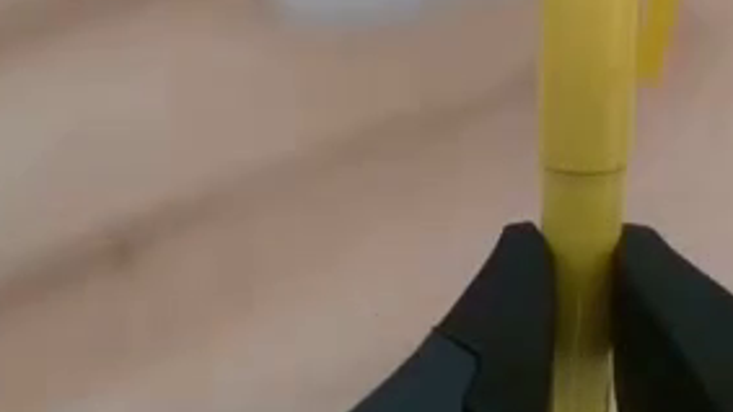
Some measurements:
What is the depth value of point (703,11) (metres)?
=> 0.291 m
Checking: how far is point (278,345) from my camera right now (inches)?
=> 10.3 in
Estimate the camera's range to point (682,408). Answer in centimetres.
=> 7.1 cm
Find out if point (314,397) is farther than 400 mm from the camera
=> no
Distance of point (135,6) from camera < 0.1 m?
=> no
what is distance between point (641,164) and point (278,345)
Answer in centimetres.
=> 13.1 cm
